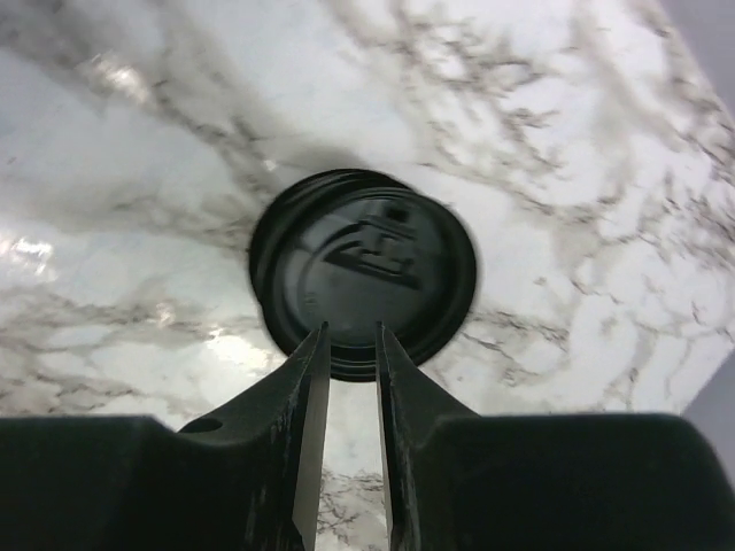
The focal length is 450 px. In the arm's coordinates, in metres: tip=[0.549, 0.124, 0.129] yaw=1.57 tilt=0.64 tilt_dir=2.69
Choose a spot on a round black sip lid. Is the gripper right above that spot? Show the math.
Round black sip lid: at (353, 251)
Going straight down, the gripper lands at: (318, 288)
Error right in the image ≈ 0.015 m
Error up in the image ≈ 0.016 m
Image right, in the arm's axes = (cos(yaw), sin(yaw)) = (cos(1.57), sin(1.57)) = (0.001, 1.000)
Image up, in the arm's axes = (-sin(yaw), cos(yaw)) = (-1.000, 0.001)
Move = error right × image right + error up × image up = 0.015 × (0.001, 1.000) + 0.016 × (-1.000, 0.001) = (-0.016, 0.015) m
Goal = tip + move = (0.549, 0.124) + (-0.016, 0.015) = (0.533, 0.139) m
Distance to move = √((-0.016)² + 0.015²) = 0.022 m
Lined up (within 0.02 m)? 0.022 ≥ 0.02, so no
